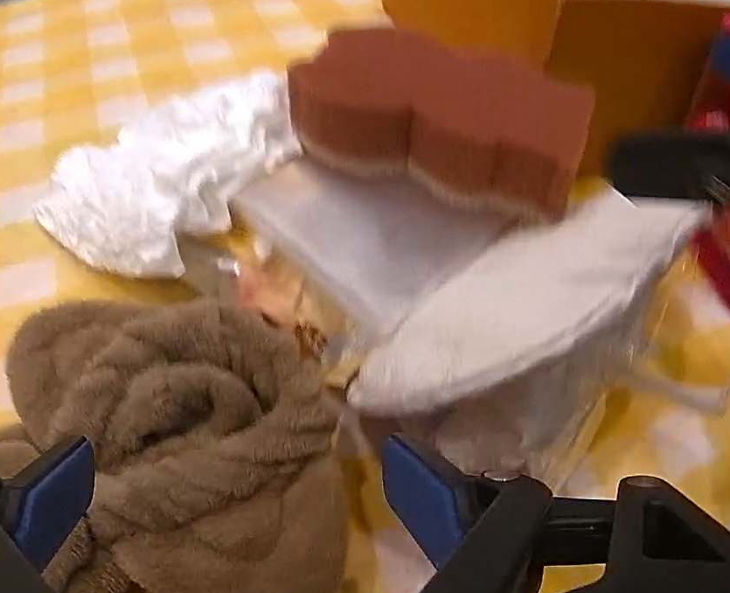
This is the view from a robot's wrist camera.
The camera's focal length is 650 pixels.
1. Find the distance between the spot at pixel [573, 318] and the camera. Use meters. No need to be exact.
Roughly 0.17 meters
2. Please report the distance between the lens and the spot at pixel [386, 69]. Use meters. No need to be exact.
Roughly 0.25 meters
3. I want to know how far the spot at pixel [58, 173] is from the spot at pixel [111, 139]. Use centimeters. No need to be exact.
Roughly 5 centimeters
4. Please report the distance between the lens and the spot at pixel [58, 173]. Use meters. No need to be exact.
Roughly 0.30 meters
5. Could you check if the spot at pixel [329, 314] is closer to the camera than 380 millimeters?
Yes
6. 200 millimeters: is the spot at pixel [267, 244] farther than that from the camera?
Yes
